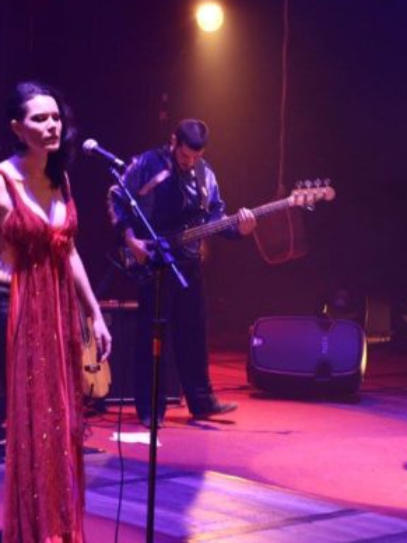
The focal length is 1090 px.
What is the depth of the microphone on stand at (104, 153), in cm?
375.8
